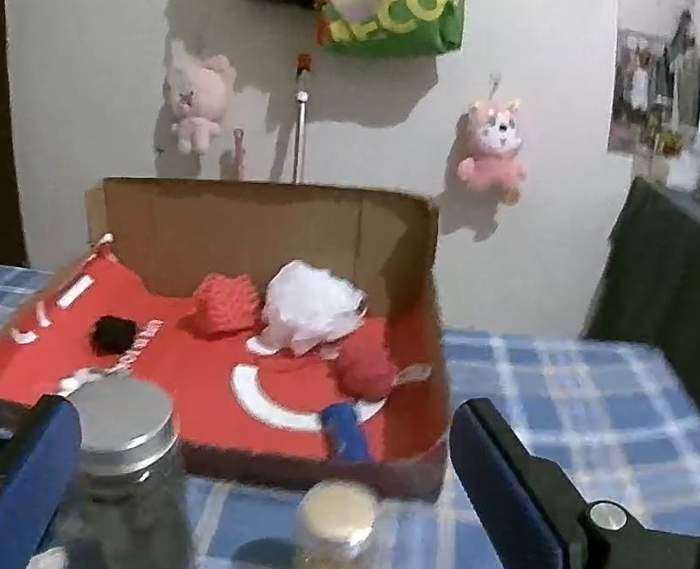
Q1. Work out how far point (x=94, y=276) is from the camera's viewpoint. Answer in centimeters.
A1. Somewhere near 52.4 centimeters.

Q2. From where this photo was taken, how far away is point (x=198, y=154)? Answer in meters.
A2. Somewhere near 1.384 meters.

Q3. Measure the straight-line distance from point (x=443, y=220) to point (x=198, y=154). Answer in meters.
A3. I'd say 0.690 meters.

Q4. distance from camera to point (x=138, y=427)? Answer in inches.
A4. The camera is 8.3 inches from point (x=138, y=427).

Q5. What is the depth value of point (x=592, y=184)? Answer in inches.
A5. It's 52.3 inches away.

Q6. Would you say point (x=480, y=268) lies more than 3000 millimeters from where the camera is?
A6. no

